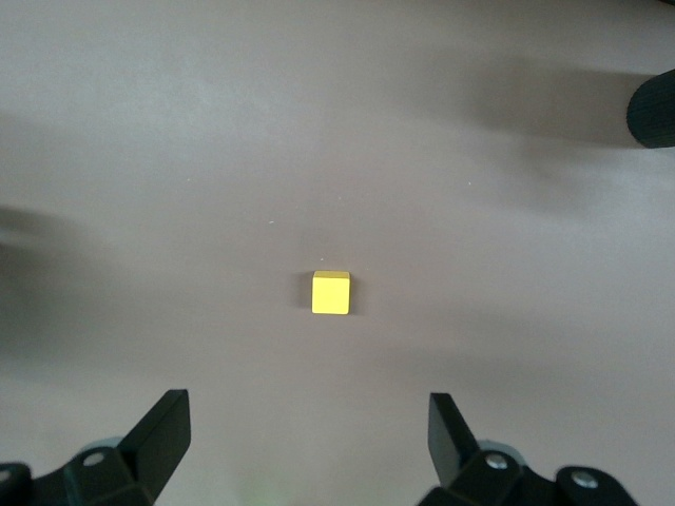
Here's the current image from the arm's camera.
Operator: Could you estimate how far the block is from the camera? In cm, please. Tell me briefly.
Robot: Maybe 55.1 cm.
